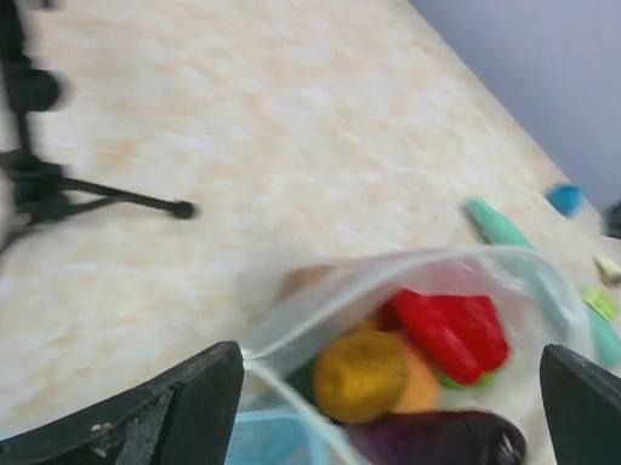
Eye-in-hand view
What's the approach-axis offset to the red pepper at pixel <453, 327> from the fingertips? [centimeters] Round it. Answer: 13 cm
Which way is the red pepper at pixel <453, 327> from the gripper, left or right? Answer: Right
